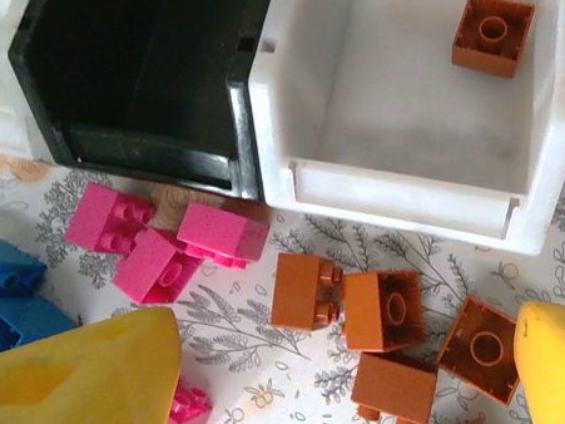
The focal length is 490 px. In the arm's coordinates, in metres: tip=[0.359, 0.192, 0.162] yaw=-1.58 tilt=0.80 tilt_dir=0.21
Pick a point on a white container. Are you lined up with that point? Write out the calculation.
White container: pixel (400, 201)
Where the gripper would land if lowered straight down: (411, 322)
Error right in the image ≈ 0.001 m
Error up in the image ≈ 0.048 m
Image right, in the arm's axes = (cos(yaw), sin(yaw)) = (cos(-1.58), sin(-1.58)) = (-0.009, -1.000)
Image up, in the arm's axes = (-sin(yaw), cos(yaw)) = (1.000, -0.009)
Move = error right × image right + error up × image up = 0.001 × (-0.009, -1.000) + 0.048 × (1.000, -0.009) = (0.048, -0.001) m
Target = tip + move = (0.359, 0.192) + (0.048, -0.001) = (0.407, 0.191) m
Length of the move = √(0.048² + (-0.001)²) = 0.048 m
Lined up (within 0.02 m)? 0.048 ≥ 0.02, so no
